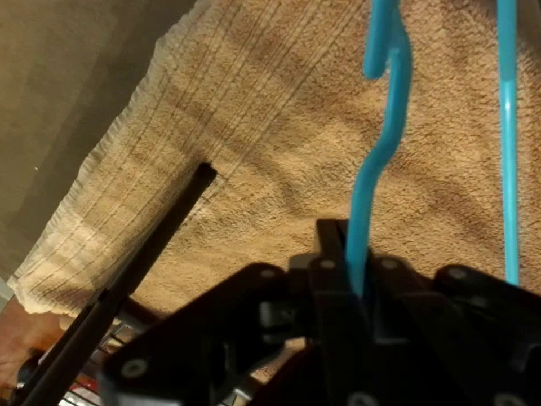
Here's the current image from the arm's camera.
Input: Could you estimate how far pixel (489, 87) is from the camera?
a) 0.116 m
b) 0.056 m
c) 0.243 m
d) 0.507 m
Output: c) 0.243 m
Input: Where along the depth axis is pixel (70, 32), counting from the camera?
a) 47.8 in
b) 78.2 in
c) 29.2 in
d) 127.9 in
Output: a) 47.8 in
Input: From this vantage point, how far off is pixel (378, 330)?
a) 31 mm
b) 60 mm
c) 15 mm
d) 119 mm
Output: d) 119 mm
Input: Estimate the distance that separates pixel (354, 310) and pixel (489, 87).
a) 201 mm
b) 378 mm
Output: a) 201 mm
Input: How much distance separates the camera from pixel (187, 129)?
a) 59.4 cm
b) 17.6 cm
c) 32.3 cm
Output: c) 32.3 cm
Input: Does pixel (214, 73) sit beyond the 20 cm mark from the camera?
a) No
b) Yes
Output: b) Yes
